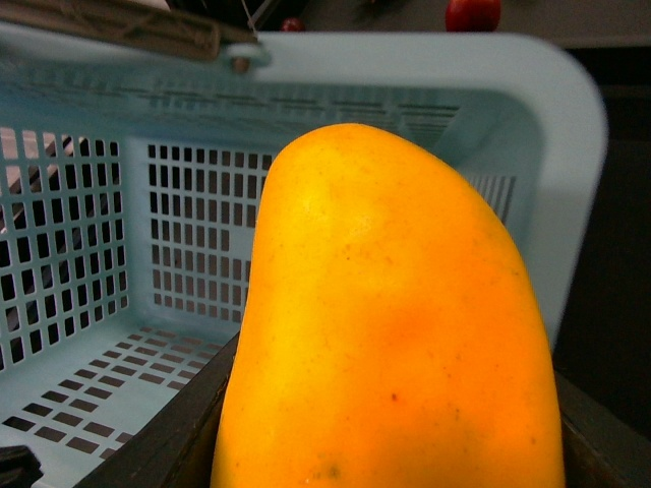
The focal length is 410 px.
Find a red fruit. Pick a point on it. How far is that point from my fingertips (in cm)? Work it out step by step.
Where the fingertips would meet: pixel (357, 339), depth ≈ 10.0 cm
Red fruit: pixel (466, 15), depth ≈ 72.1 cm
Ahead = object depth − fingertip depth = 72.1 − 10.0 = 62.1 cm
Right of the fingertips ≈ 24.4 cm
Down from the fingertips ≈ -44.2 cm
Total distance = √(ahead² + right² + down²) = √(62.1² + 24.4² + (-44.2)²) = 80.0 cm
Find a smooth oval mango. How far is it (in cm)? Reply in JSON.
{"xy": [392, 368], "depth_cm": 6.2}
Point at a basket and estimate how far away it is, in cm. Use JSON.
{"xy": [138, 153], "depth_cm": 38.6}
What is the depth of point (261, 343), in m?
0.067
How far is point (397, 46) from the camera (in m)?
0.132
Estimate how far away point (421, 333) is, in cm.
6.3
